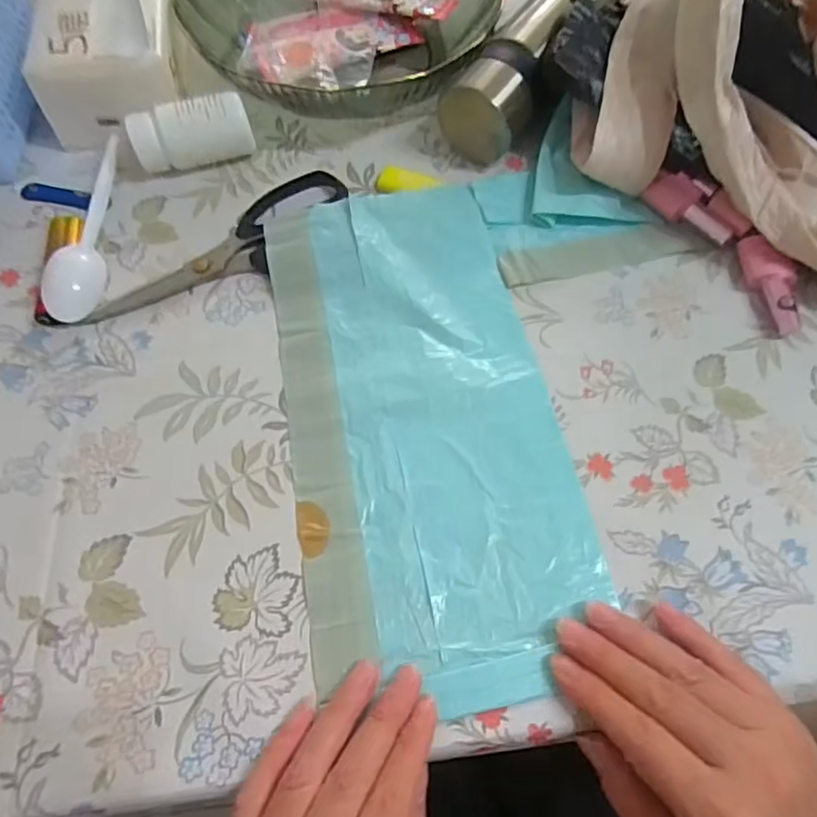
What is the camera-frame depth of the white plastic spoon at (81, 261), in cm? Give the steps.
Opposite edges: (118, 136), (56, 321)
Physical size across the line of sight ≈ 12.9 cm
Apparent size = √((118 − 56)² + (321 − 136)²) = 195 px
Focal length ≈ 600 px
Distance = focal length × physical size / apparent size = 600 × 12.9 / 195 = 39.7 cm
